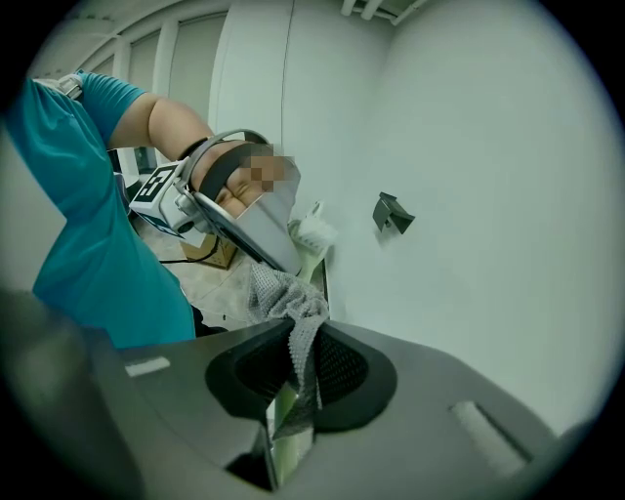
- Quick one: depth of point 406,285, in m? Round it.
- 0.51 m.
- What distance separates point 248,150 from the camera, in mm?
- 107 mm.
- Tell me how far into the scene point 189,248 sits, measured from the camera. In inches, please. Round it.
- 45 in.
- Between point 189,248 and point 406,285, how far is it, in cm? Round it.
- 164 cm.
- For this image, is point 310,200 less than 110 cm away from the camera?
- No.
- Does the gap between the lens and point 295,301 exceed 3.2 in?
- Yes.
